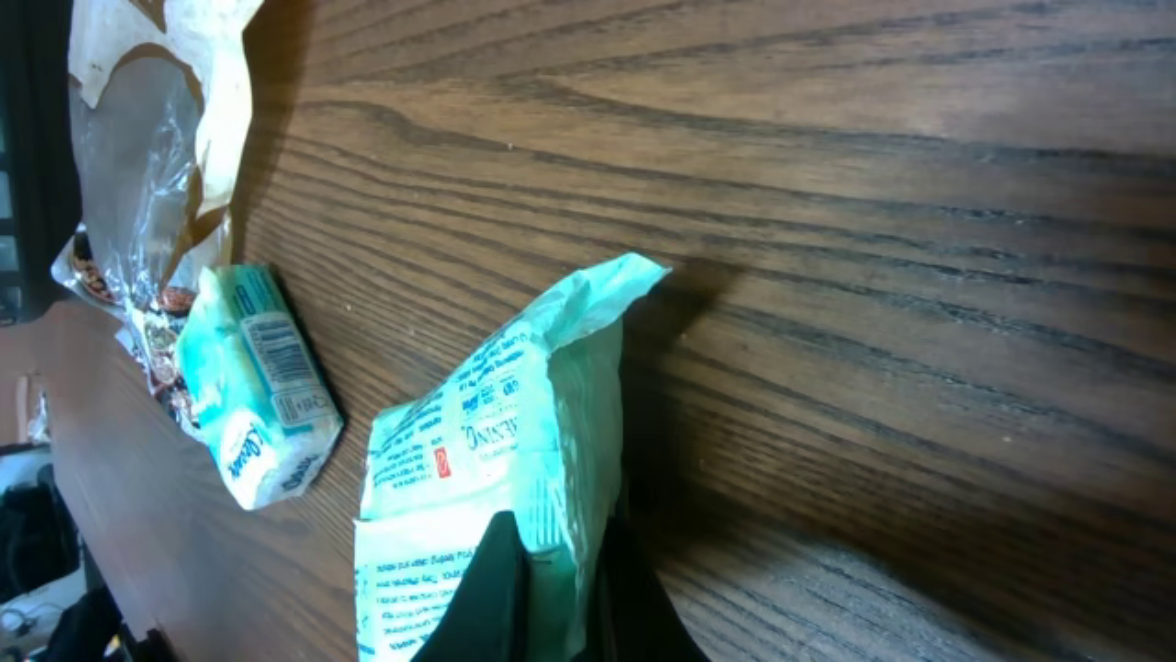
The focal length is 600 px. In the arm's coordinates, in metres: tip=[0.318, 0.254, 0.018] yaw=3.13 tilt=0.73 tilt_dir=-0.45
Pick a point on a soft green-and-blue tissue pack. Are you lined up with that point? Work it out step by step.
Soft green-and-blue tissue pack: pixel (263, 407)
Going straight down, the gripper lands at: (673, 490)
Gap right in the picture: about -0.137 m
Gap up in the picture: about -0.004 m
Picture right, in the arm's axes = (cos(yaw), sin(yaw)) = (cos(3.13), sin(3.13)) = (-1.000, 0.012)
Picture up, in the arm's axes = (-sin(yaw), cos(yaw)) = (-0.012, -1.000)
Move = gap right * picture right + gap up * picture up = -0.137 * (-1.000, 0.012) + (-0.004) * (-0.012, -1.000) = (0.137, 0.002) m
Target = tip + move = (0.318, 0.254) + (0.137, 0.002) = (0.455, 0.256) m
Length of the move = sqrt(0.137^2 + 0.002^2) = 0.137 m
Lined up (within 0.02 m)? 0.137 >= 0.02, so no
